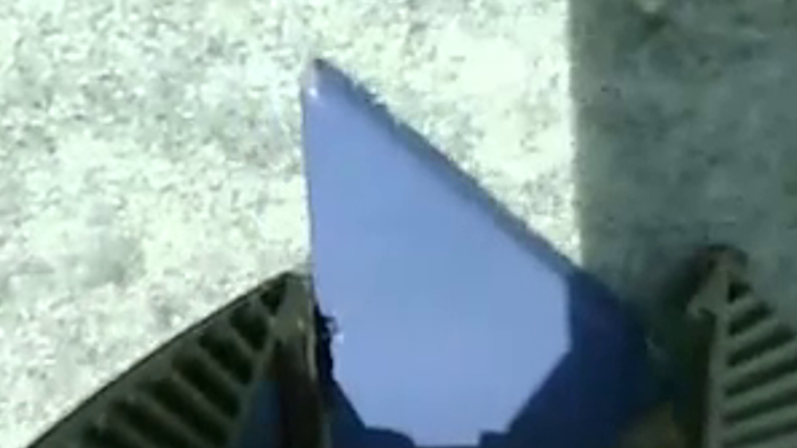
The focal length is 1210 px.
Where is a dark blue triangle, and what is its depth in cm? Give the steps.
Position in the image: (433, 315)
Opposite edges: (316, 355), (648, 329)
Span in the image = sqrt((648 - 316)^2 + (355 - 329)^2) = 333 px
True span: about 3.2 cm
Distance from the camera = focal length * true span / span in the image = 1210 * 3.2 / 333 = 11.6 cm
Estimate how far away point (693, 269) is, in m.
0.12
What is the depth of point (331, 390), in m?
0.12
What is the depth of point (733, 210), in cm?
11.2
